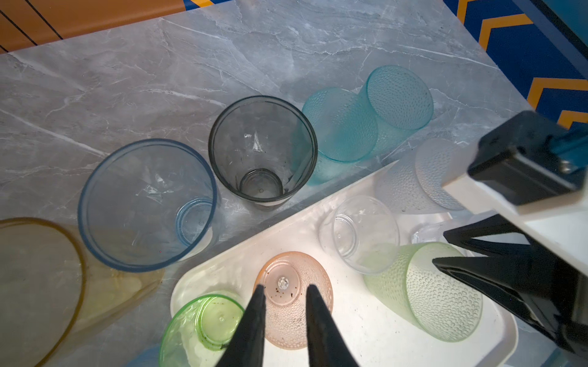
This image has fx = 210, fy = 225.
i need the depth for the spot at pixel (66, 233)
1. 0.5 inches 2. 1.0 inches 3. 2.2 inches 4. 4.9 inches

4

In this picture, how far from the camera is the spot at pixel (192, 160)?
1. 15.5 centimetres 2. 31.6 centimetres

1

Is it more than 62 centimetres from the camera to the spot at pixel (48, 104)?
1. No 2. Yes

1

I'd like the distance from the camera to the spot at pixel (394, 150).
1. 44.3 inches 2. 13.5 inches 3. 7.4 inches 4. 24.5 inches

2

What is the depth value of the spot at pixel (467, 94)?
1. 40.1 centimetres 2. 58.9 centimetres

1

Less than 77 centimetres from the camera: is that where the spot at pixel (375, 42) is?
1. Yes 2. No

1

